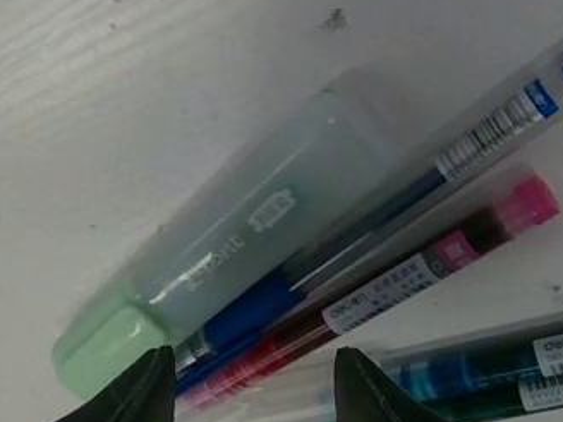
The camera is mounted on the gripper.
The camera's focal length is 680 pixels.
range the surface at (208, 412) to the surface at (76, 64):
110 mm
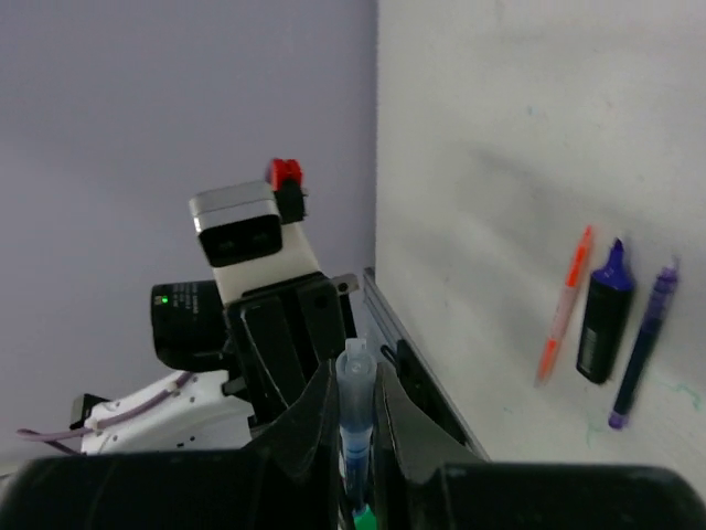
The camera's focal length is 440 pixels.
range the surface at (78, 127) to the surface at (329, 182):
363 mm
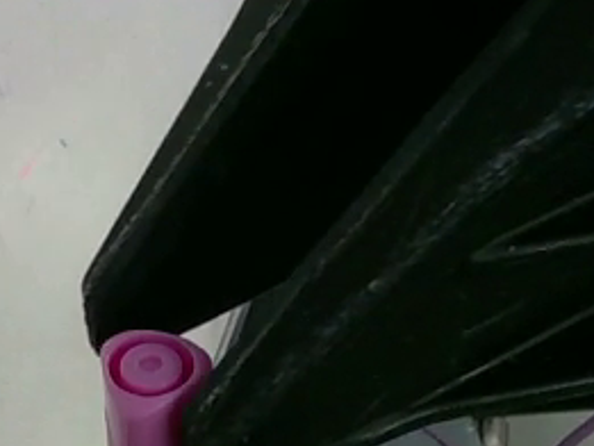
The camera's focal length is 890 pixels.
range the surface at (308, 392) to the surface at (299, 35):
37 mm
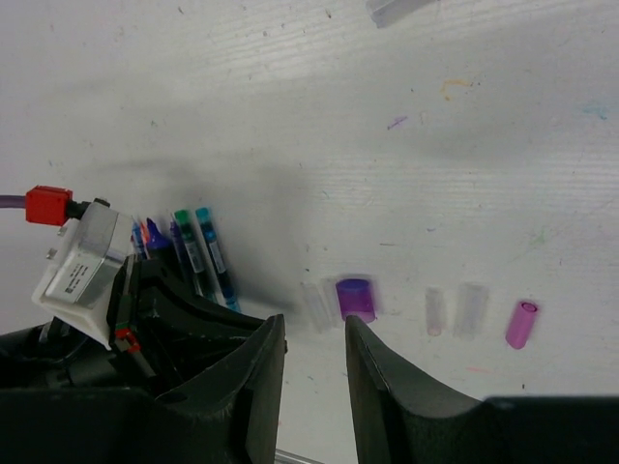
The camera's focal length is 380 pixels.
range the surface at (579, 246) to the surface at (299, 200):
179 mm
